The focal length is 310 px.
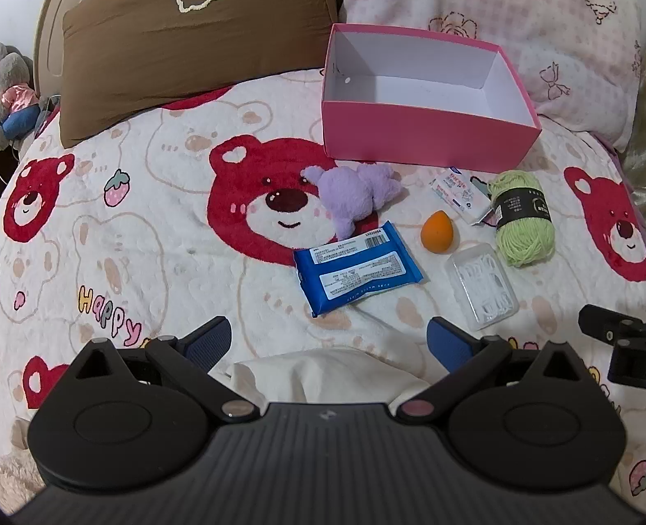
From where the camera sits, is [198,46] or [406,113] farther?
[198,46]

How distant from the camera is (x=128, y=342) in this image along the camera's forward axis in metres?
0.332

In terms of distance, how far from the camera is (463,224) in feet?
1.228

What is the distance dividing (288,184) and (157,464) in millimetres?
396

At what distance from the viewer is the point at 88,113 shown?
434mm

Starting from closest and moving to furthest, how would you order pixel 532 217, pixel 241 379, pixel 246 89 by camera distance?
pixel 241 379
pixel 532 217
pixel 246 89

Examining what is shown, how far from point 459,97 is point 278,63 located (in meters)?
0.321

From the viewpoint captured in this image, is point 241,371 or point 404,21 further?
point 404,21

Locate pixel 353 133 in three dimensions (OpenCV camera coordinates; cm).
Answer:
(3.8, -16.0, 35.4)

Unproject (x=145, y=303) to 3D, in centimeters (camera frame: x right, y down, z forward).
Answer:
(-23.6, 5.6, 35.7)

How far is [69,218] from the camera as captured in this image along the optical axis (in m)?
0.418

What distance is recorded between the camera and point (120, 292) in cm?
36.4

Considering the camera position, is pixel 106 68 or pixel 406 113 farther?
pixel 106 68

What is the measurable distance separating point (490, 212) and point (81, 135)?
2.643ft

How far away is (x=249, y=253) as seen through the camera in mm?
378

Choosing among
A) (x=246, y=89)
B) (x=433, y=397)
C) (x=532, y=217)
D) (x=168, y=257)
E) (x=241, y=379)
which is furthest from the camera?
(x=246, y=89)

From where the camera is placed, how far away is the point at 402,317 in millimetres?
333

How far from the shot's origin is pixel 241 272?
0.370m

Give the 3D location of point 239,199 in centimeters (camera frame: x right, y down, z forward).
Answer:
(-11.6, -8.7, 40.9)

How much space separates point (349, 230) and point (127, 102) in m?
0.493

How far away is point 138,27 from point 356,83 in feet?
1.443

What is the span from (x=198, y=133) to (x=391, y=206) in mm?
345

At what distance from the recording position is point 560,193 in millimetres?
378
